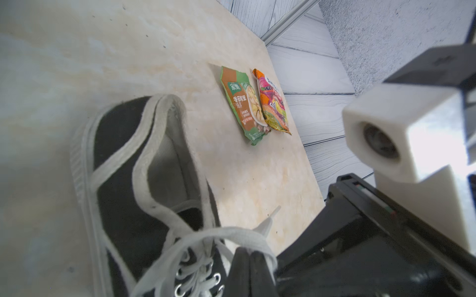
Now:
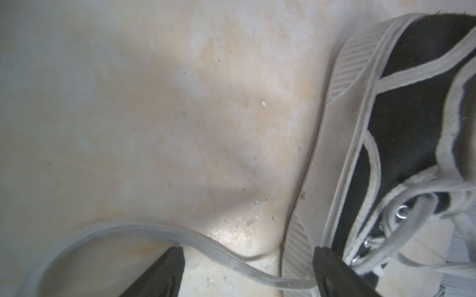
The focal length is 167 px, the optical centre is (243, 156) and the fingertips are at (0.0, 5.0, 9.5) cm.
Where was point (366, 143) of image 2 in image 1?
[107, 243]
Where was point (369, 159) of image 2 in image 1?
[114, 259]
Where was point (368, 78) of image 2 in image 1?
[86, 179]
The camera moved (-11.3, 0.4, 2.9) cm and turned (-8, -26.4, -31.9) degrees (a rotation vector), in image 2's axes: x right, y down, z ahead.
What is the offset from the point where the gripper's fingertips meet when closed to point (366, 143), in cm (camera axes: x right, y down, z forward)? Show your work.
In image 1: (107, 243)
Lens distortion: small
Without the rotation = (107, 243) rotated by (8, 26.4, 31.9) degrees = (193, 155)
Disparity in x = 193 - 366 = -173 px
Pixels from centre = 193 - 243 = -50 px
Depth = (focal length · move right - pixels from centre · move ahead) / disparity = (167 · (-11.3) - (-50) · 2.9) / (-173) = (-1887.1 - (-145)) / (-173) = -1742.1 / (-173) = 10.1 cm
Right of the camera = (x - centre x) · depth / focal length = (366 - 243) · 10.1 / 167 = 7.4 cm
Down from the camera = (y - centre y) · depth / focal length = (143 - 156) · 10.1 / 167 = -0.8 cm
Offset = (right, down, depth) - fingertips = (7.4, -0.8, 10.1) - (0.0, 5.0, 9.5) = (7.4, -5.8, 0.6) cm
Between the fingers? no
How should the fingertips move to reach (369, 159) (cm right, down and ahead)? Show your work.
In image 1: (114, 259)
Lens distortion: small
Without the rotation = (114, 259) rotated by (8, 26.4, 31.9) degrees = (191, 168)
Disparity in x = 191 - 369 = -178 px
Pixels from centre = 191 - 243 = -52 px
Depth = (focal length · move right - pixels from centre · move ahead) / disparity = (167 · (-11.3) - (-52) · 2.9) / (-178) = (-1887.1 - (-150.8)) / (-178) = -1736.3 / (-178) = 9.8 cm
Right of the camera = (x - centre x) · depth / focal length = (369 - 243) · 9.8 / 167 = 7.4 cm
Down from the camera = (y - centre y) · depth / focal length = (159 - 156) · 9.8 / 167 = 0.2 cm
Offset = (right, down, depth) - fingertips = (7.4, 0.2, 9.8) - (0.0, 5.0, 9.5) = (7.4, -4.8, 0.3) cm
Between the fingers? no
